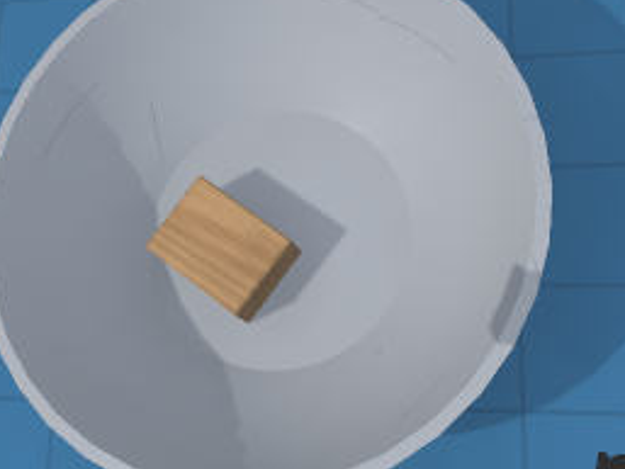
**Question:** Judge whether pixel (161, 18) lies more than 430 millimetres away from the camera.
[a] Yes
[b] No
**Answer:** [b]

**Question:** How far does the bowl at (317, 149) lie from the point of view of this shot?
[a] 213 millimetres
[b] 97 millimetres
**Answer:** [a]

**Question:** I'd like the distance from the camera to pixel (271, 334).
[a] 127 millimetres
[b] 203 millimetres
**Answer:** [b]

